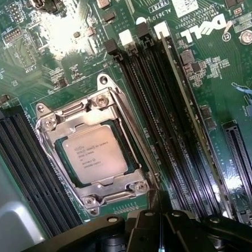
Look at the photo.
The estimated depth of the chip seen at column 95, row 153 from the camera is 17 cm.
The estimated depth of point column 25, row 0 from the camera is 16 cm.
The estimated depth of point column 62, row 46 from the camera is 16 cm.
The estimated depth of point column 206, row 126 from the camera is 15 cm.
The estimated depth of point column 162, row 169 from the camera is 16 cm.
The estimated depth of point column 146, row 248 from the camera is 8 cm.
